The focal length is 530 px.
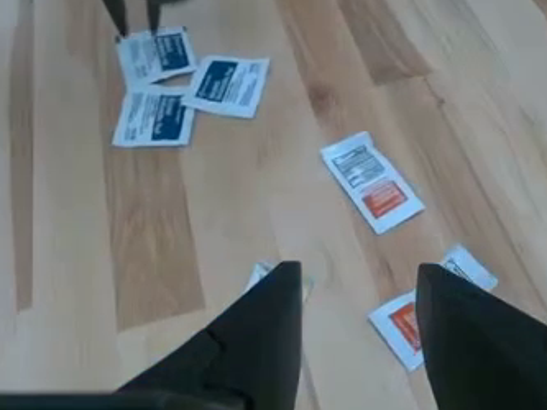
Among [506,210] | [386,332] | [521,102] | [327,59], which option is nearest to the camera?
[386,332]

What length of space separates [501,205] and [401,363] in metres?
0.105

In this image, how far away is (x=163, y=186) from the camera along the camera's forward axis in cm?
32.0

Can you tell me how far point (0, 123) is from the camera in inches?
14.19

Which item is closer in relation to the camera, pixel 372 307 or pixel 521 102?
pixel 372 307

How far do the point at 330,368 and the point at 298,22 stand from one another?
242 mm

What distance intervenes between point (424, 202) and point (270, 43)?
160 millimetres

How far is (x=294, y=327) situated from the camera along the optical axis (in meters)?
0.091

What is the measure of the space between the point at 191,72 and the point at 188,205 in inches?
4.08

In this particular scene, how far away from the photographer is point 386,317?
26.3 cm

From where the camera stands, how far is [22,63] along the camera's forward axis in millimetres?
388

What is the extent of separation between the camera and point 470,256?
0.271 metres

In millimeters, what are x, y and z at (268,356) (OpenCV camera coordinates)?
(0, 19, 69)

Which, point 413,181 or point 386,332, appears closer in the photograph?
point 386,332

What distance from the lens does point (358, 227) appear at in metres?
0.291

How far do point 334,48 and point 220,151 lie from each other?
0.360ft

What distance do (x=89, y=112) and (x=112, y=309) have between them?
14.0 centimetres

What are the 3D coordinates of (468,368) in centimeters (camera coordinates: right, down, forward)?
(2.9, 2.4, 7.8)

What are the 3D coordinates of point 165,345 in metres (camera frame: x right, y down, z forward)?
(-0.053, 0.070, 0.272)

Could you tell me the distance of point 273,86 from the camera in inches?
13.76

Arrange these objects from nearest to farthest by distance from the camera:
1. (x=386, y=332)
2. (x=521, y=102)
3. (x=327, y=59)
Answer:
(x=386, y=332) → (x=521, y=102) → (x=327, y=59)

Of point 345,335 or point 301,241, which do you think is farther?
point 301,241

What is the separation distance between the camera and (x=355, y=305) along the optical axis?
10.61 inches
